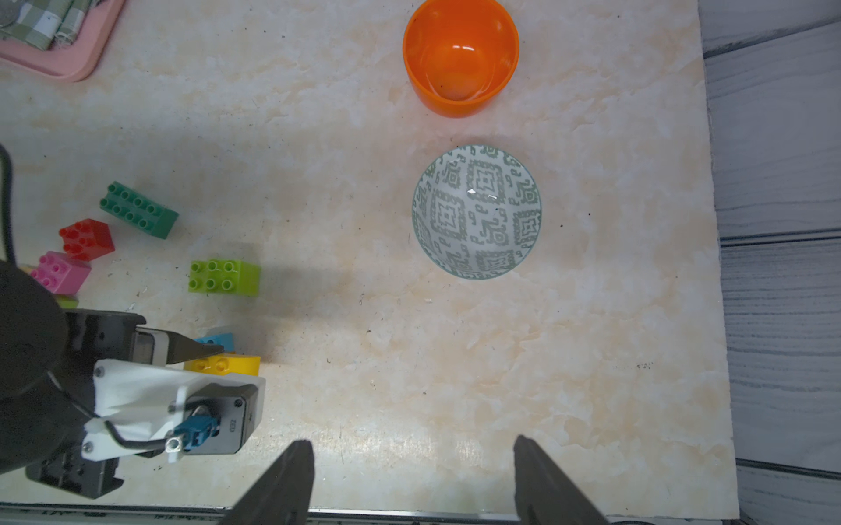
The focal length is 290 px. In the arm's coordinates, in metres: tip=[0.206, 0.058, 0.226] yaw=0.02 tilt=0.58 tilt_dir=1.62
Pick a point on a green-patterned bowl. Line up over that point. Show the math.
Green-patterned bowl: at (476, 211)
Where the gripper would land: (420, 356)
Offset right in the picture ≈ 0.057 m
Offset up in the picture ≈ 0.138 m
Picture right, in the arm's axes = (cos(yaw), sin(yaw)) = (cos(0.02), sin(0.02)) = (1.000, 0.020)
Picture up, in the arm's axes = (-sin(yaw), cos(yaw)) = (-0.020, 1.000)
Move = offset right · picture right + offset up · picture up = 0.057 · (1.000, 0.020) + 0.138 · (-0.020, 1.000) = (0.054, 0.139) m
New position = tip + move = (0.206, 0.058) + (0.054, 0.139) = (0.260, 0.197) m
Distance to move = √(0.054² + 0.139²) = 0.149 m
Lined up before moving (within 0.02 m)? 0.149 ≥ 0.02, so no
